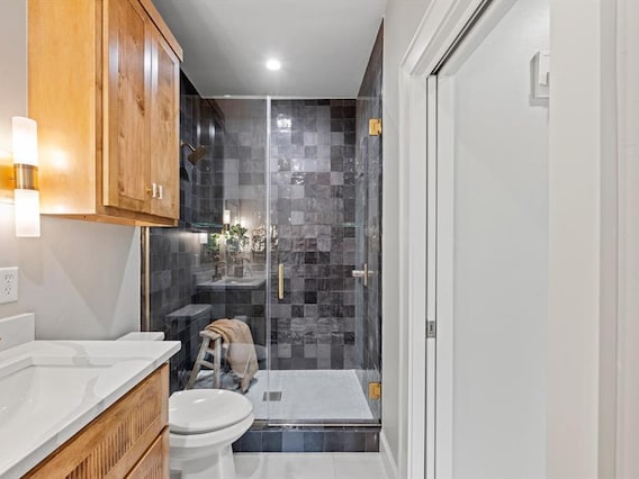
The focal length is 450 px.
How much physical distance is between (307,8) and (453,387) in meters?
2.01

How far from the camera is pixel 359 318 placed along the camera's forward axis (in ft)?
11.2

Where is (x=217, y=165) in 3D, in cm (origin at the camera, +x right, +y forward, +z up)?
(-73, 321, 53)

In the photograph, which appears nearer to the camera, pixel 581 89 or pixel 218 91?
pixel 581 89

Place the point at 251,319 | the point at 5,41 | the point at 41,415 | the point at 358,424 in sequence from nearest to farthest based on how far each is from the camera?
the point at 41,415 → the point at 5,41 → the point at 358,424 → the point at 251,319

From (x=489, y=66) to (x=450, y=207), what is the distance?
1.90 feet

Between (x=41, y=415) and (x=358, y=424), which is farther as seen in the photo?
(x=358, y=424)

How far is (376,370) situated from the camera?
278cm

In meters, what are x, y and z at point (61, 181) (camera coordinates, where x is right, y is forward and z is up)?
(-0.88, 1.52, 0.20)

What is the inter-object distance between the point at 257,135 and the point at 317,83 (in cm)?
62

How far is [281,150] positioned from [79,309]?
2.05 metres

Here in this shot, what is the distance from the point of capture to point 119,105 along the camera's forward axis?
1.62 meters

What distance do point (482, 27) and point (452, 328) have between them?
3.65 ft

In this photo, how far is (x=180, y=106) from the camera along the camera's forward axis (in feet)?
9.54

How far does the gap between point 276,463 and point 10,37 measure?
2295 mm

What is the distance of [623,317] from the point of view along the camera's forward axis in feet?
1.96

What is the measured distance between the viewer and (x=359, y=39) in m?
2.74

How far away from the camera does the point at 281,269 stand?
3.46m

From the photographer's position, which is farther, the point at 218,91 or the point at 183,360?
the point at 218,91

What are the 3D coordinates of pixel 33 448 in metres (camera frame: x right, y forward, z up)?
(-0.51, 0.80, -0.37)

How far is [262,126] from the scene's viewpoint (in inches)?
130

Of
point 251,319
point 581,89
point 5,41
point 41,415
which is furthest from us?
point 251,319

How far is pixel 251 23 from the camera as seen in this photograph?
253 centimetres
